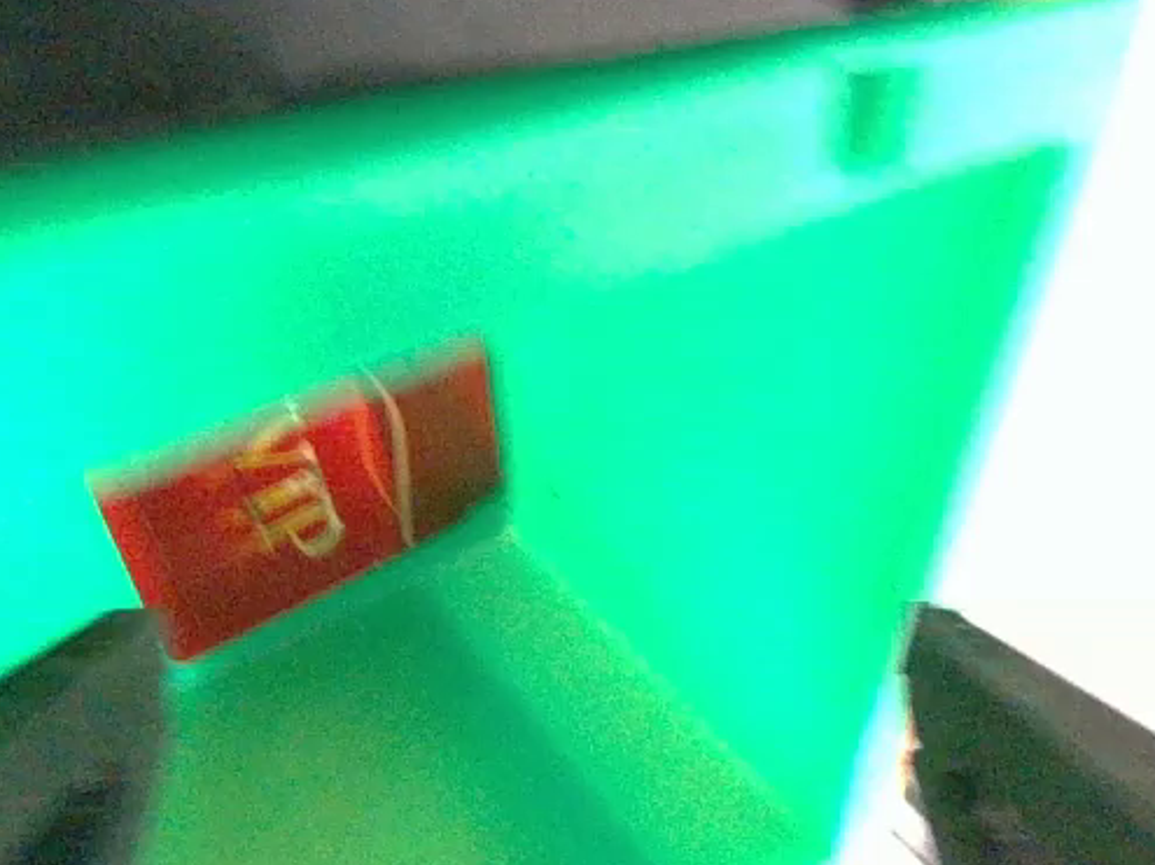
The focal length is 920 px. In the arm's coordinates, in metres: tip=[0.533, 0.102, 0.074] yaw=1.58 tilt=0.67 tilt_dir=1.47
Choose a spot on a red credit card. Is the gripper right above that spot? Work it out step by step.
Red credit card: pixel (327, 490)
Going straight down, the gripper lands at: (310, 427)
Gap right in the picture ≈ 0.001 m
Gap up in the picture ≈ -0.013 m
Picture right, in the arm's axes = (cos(yaw), sin(yaw)) = (cos(1.58), sin(1.58)) = (-0.009, 1.000)
Picture up, in the arm's axes = (-sin(yaw), cos(yaw)) = (-1.000, -0.009)
Move = gap right × picture right + gap up × picture up = 0.001 × (-0.009, 1.000) + (-0.013) × (-1.000, -0.009) = (0.013, 0.001) m
New position = tip + move = (0.533, 0.102) + (0.013, 0.001) = (0.546, 0.103) m
Distance to move = √(0.013² + 0.001²) = 0.013 m
Lined up (within 0.02 m)? 0.013 < 0.02, so yes
